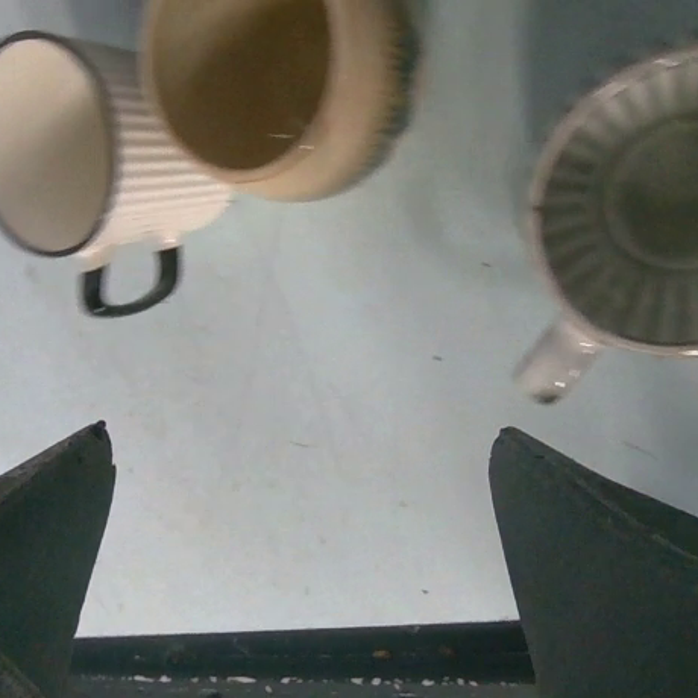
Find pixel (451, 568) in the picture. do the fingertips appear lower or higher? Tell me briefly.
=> The fingertips are higher in the picture.
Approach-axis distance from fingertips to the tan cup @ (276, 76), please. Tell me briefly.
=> 21.4 centimeters from the fingertips.
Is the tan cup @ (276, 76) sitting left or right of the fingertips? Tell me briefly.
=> That's left.
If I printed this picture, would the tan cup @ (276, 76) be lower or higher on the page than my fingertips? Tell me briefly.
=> In the picture, the tan cup @ (276, 76) appears higher than the fingertips.
